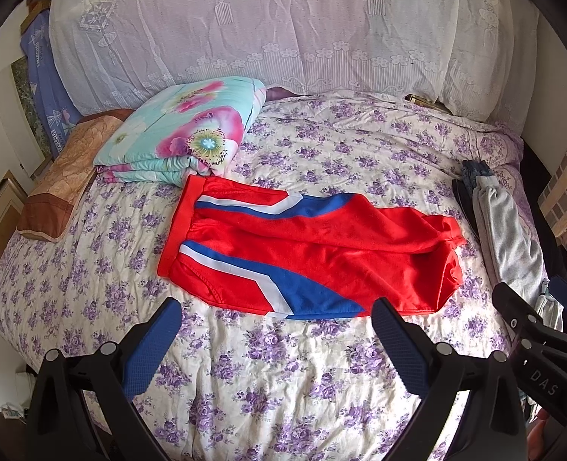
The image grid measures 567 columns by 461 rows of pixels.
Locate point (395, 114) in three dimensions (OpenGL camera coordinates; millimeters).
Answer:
(337, 349, -571)

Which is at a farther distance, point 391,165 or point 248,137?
point 248,137

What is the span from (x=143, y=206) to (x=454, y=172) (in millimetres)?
878

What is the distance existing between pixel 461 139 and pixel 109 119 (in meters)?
1.25

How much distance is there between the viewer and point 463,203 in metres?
0.48

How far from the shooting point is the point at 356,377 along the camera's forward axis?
0.29m

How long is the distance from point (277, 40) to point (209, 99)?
0.29 metres

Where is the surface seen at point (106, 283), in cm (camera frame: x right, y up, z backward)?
(-36.3, -10.7, -36.2)

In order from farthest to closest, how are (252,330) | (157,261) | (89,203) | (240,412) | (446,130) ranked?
(446,130), (89,203), (157,261), (252,330), (240,412)

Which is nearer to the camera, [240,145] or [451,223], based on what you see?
[451,223]

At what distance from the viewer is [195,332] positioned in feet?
1.07

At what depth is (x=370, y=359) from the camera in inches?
11.69

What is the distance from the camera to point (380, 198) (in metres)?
0.50

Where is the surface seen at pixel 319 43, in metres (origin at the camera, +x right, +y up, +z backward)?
(0.112, 0.564, -0.521)

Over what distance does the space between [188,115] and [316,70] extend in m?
0.42

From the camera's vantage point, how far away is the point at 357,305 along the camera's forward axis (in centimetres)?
34.5

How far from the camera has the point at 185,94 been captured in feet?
1.92

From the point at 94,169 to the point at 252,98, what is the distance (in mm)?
555

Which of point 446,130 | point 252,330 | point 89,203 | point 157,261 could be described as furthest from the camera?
point 446,130

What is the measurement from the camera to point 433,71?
0.46 m

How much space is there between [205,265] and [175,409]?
25.7 cm

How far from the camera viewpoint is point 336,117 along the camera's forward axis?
633mm

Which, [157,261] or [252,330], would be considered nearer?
[252,330]
